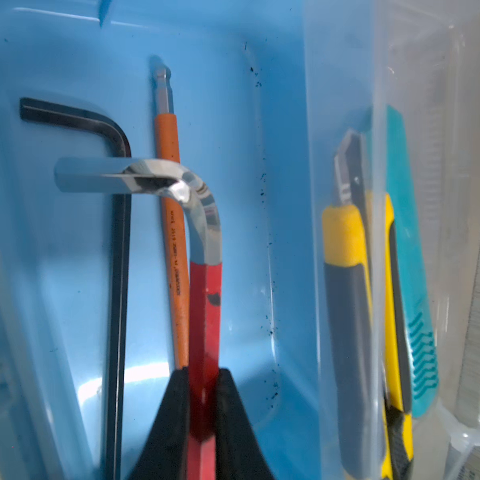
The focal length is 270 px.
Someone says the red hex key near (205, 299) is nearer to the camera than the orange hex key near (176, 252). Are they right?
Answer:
Yes.
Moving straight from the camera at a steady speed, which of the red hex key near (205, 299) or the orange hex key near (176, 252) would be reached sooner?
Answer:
The red hex key.
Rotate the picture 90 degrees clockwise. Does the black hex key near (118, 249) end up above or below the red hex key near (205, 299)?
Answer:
Above.
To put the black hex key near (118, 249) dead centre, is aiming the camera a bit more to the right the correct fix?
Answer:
No.
